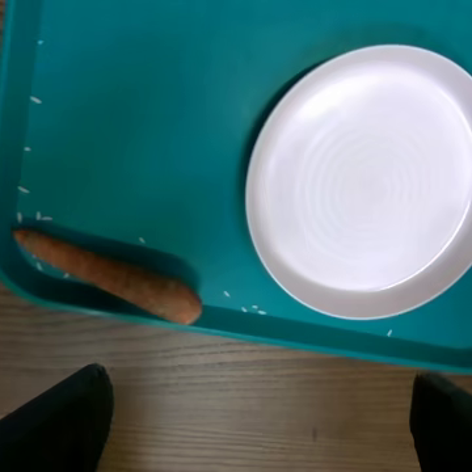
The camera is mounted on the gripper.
(1) Between saying the teal tray at (159, 76) is on the photo's right and saying it is on the photo's left, which is accurate, the first or the second?
(1) the first
(2) the second
Solution: (2)
(2) Is the horizontal gap from the teal tray at (159, 76) to the left edge bigger than half the image width?
(1) no
(2) yes
Solution: (1)
(3) To put the orange carrot at (155, 293) at the image centre by sliding the object itself, should it move right or left?
(1) right
(2) left
Solution: (1)
